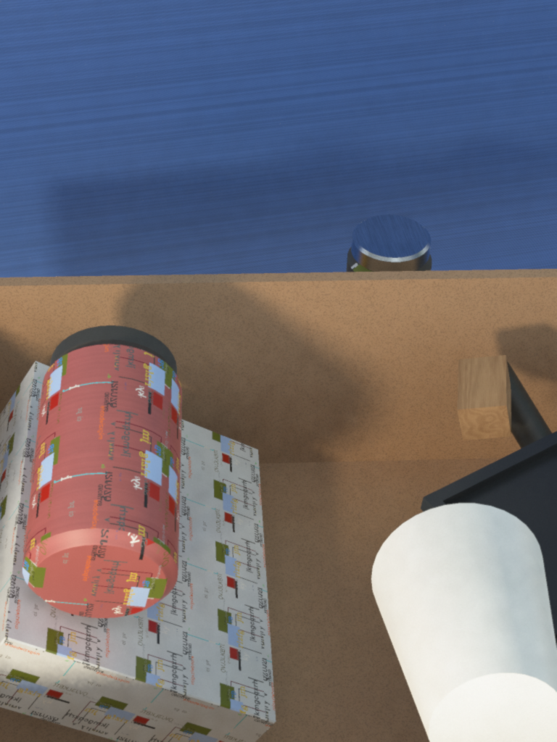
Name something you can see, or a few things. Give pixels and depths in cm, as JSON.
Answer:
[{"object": "block", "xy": [484, 398], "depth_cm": 87.1}, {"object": "jar", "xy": [106, 475], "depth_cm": 74.1}]

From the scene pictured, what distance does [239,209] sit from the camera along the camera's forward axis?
1171 millimetres

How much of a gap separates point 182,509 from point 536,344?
27.1 cm

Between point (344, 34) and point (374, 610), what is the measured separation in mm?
447

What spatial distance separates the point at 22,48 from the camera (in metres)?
1.026

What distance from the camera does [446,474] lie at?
1.023m

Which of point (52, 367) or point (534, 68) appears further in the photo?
point (534, 68)

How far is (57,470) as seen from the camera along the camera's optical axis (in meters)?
0.750

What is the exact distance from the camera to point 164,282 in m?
0.912

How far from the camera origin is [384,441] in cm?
101.9

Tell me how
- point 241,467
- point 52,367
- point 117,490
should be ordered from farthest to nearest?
1. point 241,467
2. point 52,367
3. point 117,490

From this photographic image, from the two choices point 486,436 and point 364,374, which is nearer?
point 486,436

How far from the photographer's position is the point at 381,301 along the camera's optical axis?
3.059 ft

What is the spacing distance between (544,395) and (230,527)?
0.254 metres

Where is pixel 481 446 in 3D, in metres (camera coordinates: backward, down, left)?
(-1.028, 0.055, -0.148)

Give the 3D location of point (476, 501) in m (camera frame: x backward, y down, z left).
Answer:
(-0.826, 0.076, -0.116)

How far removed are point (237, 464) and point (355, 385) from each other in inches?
4.07

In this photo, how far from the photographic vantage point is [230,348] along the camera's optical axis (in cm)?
95.2
